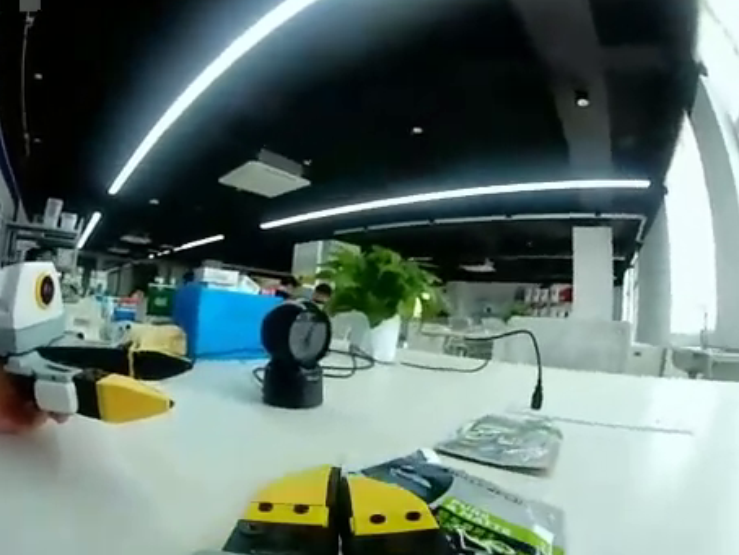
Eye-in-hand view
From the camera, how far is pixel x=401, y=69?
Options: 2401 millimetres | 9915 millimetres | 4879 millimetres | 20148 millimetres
2401 millimetres
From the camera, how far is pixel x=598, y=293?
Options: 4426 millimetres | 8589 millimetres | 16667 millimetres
4426 millimetres
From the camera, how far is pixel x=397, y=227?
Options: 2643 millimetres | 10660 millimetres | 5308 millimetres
5308 millimetres
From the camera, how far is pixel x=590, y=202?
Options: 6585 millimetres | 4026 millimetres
4026 millimetres
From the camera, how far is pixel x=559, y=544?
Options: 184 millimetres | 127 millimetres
127 millimetres
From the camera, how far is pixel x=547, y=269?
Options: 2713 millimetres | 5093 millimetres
5093 millimetres
